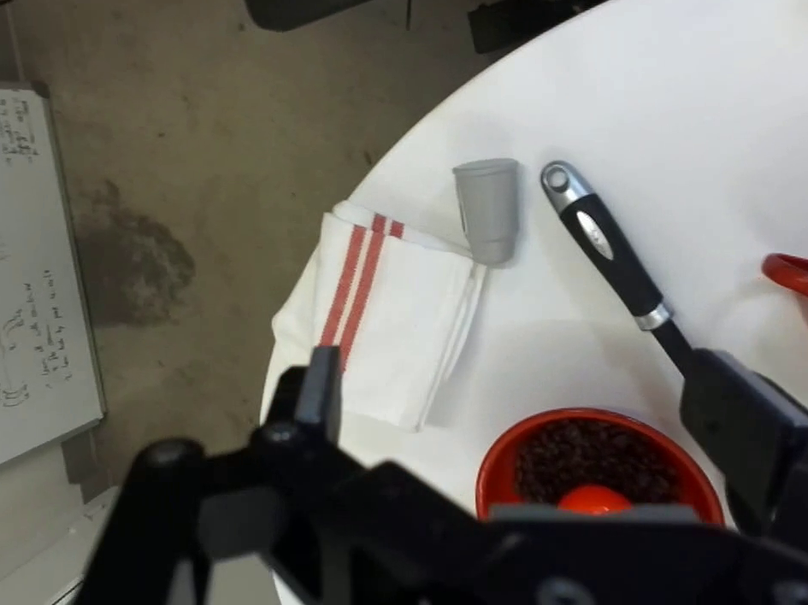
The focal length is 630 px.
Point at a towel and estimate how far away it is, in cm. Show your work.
Position in the image: (393, 300)
Opposite edges: (301, 279), (457, 355)
Size in pixels = sqrt((457 - 301)^2 + (355 - 279)^2) = 174 px
True size: about 14.4 cm
Depth = focal length * true size / size in pixels = 630 * 14.4 / 174 = 52.1 cm
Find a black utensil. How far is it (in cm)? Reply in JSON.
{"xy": [580, 206], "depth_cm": 42.0}
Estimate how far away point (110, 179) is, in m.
1.630
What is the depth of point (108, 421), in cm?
189.4
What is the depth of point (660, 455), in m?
0.437
